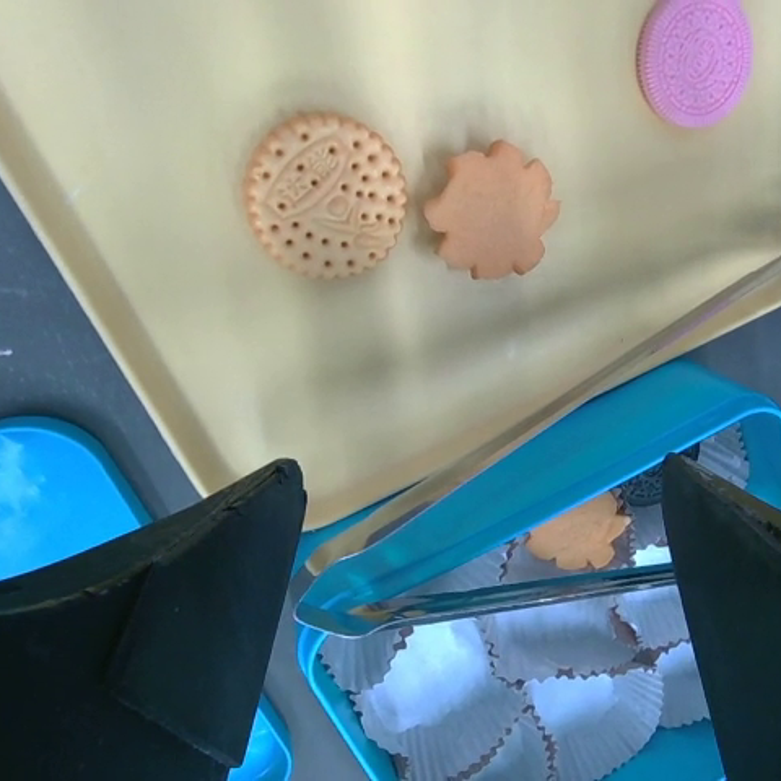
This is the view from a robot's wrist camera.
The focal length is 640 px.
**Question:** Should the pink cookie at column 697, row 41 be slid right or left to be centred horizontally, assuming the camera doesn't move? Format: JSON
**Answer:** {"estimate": "left"}

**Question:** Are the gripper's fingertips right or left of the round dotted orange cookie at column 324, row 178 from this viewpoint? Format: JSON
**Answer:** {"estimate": "right"}

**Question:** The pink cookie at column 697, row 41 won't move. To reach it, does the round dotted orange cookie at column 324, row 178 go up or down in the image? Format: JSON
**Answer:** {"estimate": "up"}

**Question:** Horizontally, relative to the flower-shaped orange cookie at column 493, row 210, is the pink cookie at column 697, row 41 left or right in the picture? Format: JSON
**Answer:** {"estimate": "right"}

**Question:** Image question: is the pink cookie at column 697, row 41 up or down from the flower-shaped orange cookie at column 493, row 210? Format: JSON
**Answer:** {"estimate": "up"}

